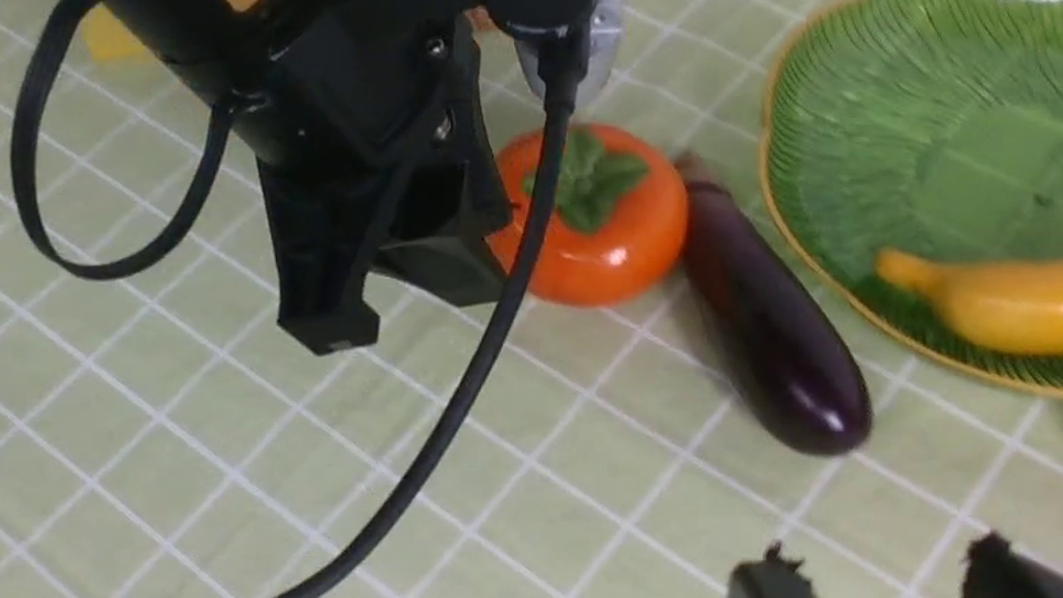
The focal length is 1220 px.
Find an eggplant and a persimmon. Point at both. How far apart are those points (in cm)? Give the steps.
Eggplant: pixel (790, 368), depth ≈ 47.0 cm
Persimmon: pixel (617, 229), depth ≈ 49.2 cm
Offset in the image plane ≈ 8.4 cm
Depth offset = 49.2 − 47.0 = 2.2 cm
Total distance = √(offset in the image plane² + depth offset²) = √(8.4² + 2.2²) = 8.7 cm
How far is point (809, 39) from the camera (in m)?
0.55
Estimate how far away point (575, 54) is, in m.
0.33
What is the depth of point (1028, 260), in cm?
52.1
